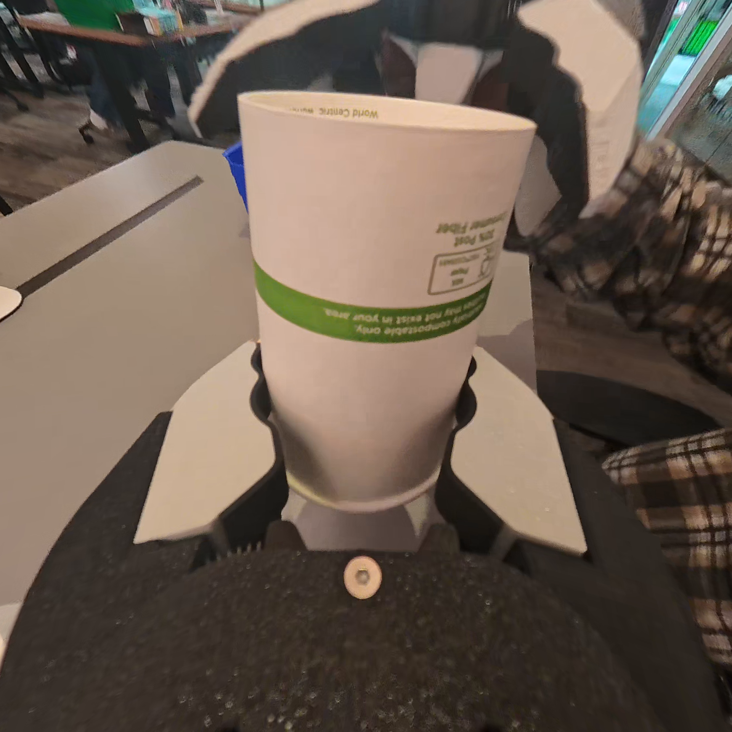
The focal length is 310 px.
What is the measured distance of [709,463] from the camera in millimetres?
248

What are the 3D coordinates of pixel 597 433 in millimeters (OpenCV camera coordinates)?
(263, 77, 349)

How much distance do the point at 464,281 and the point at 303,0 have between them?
5.21 inches

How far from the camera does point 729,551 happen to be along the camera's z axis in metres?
0.223

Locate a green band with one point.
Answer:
(366, 323)

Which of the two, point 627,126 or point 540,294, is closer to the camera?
point 627,126

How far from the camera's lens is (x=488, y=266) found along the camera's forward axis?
7.1cm

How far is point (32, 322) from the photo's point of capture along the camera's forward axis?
1.087 ft

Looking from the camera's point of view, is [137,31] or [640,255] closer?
[640,255]

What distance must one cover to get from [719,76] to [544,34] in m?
4.341

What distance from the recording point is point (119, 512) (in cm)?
6.1

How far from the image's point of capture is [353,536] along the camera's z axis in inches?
8.94

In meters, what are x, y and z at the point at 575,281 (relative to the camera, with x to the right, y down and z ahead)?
(0.178, -0.071, 0.260)

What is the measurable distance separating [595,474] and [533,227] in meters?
0.100

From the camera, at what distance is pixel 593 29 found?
0.091 m

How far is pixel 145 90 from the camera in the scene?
238.7 cm

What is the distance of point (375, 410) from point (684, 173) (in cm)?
29.1
